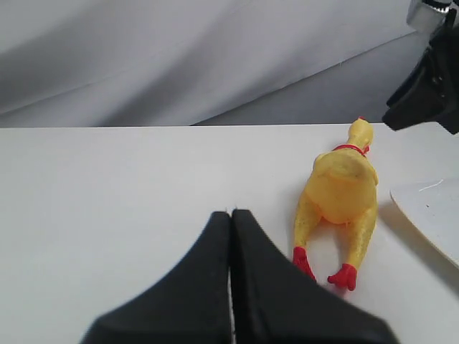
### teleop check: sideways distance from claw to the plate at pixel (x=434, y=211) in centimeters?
25 cm right

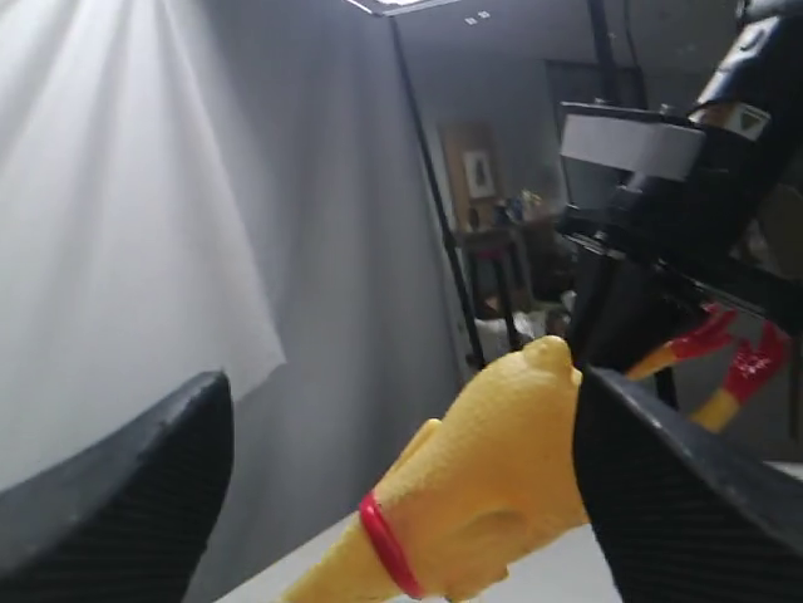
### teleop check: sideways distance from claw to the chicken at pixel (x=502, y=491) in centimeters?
4 cm right

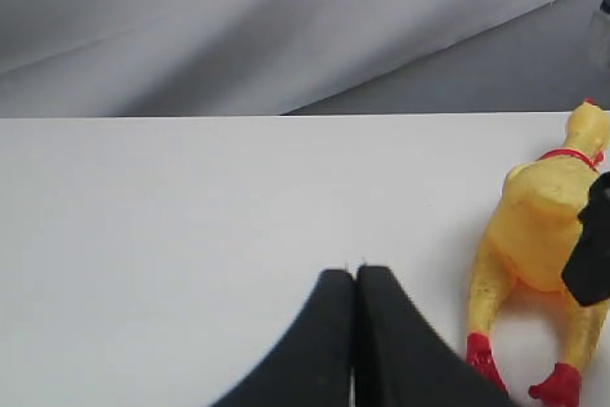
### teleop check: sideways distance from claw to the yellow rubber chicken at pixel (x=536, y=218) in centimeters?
11 cm right

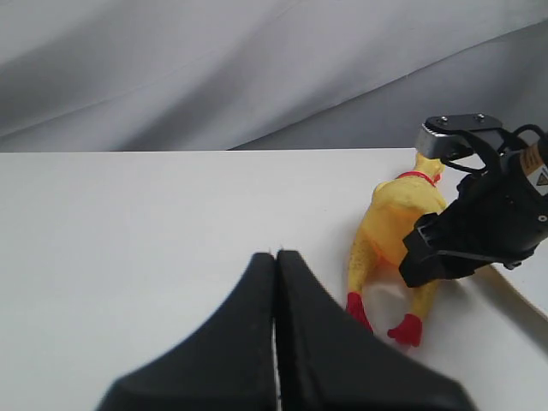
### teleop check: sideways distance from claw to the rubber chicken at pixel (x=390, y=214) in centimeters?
10 cm right

